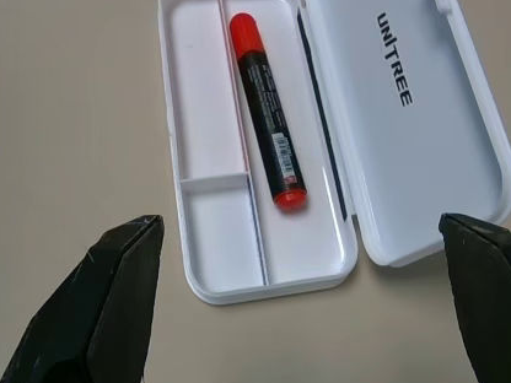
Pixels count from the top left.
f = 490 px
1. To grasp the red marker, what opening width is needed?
My estimate is 1.6 cm.
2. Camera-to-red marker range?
Approximately 24.6 cm.
